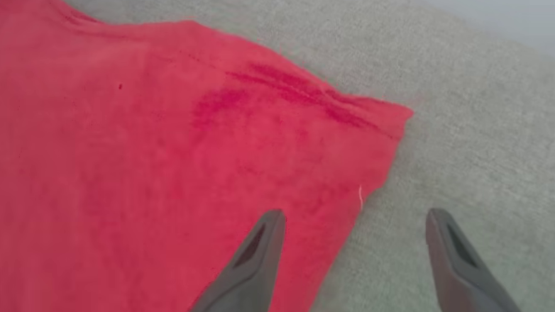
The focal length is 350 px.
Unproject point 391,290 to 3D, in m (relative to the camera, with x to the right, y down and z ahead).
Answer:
(0.052, 0.063, 0.157)

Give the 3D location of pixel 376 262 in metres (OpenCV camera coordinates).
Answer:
(0.047, 0.051, 0.163)

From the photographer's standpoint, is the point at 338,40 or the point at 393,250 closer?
the point at 393,250

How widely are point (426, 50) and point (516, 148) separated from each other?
80 millimetres

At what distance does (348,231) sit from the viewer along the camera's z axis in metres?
0.170

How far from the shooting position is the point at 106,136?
186mm

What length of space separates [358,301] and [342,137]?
0.268 feet

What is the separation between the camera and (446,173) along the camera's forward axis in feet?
0.569

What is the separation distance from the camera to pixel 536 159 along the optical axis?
0.170 m

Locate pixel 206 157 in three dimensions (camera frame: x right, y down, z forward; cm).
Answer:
(-3.3, 0.1, 18.2)

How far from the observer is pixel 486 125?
0.181m

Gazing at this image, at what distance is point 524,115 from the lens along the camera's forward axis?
0.594ft

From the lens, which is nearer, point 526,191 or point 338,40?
point 526,191

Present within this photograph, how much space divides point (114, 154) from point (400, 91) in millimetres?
151

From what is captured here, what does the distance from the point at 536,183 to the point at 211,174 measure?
0.549 feet

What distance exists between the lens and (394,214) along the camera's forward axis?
0.556ft

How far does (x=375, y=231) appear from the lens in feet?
0.551

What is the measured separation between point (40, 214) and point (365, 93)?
16.5cm

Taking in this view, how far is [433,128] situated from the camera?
0.605 feet

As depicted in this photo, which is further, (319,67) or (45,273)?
(319,67)

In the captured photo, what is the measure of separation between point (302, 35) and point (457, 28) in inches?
3.95
